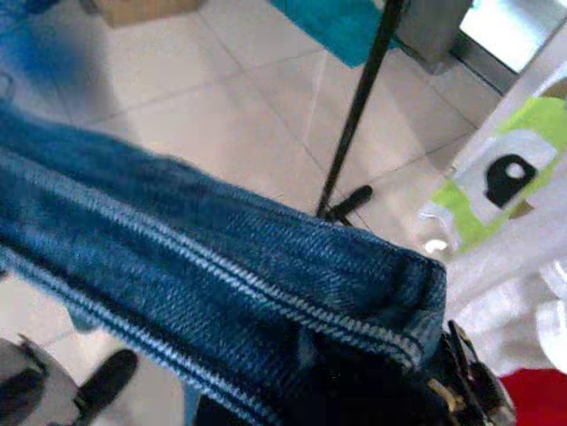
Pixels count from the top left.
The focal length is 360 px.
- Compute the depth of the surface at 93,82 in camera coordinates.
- I'd say 116.5 cm.
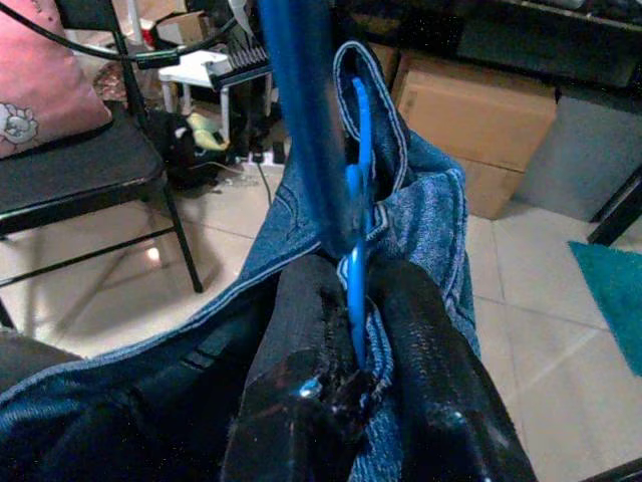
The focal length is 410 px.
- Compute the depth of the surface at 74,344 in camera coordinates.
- I'd say 97.6 cm.
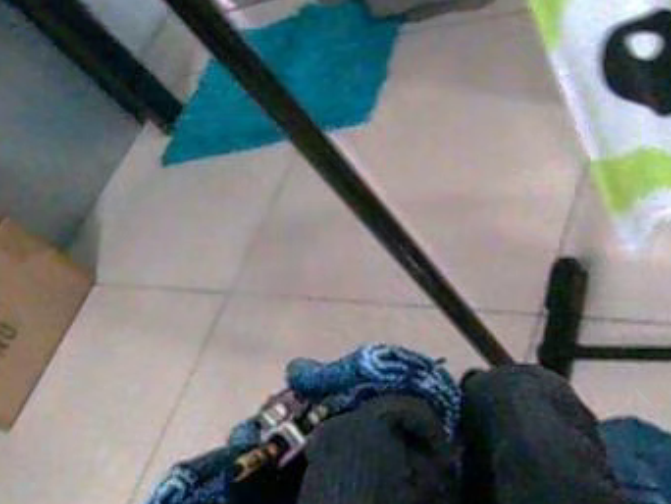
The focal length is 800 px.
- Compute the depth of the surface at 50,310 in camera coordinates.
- I'd say 159.1 cm.
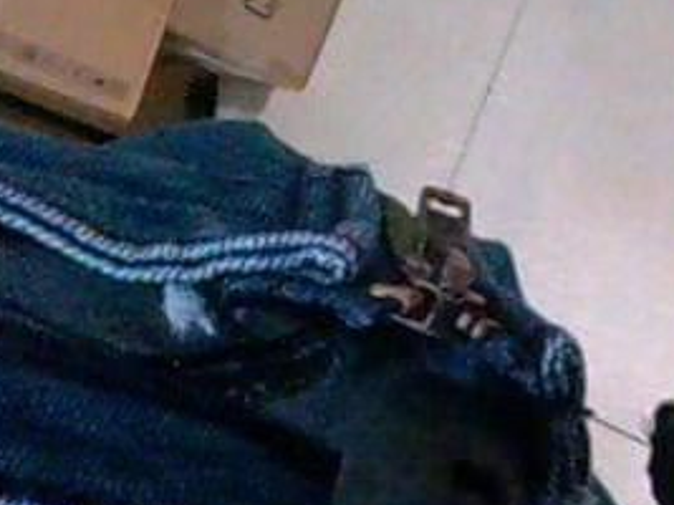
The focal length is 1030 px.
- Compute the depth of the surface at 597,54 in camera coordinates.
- I'd say 102.6 cm.
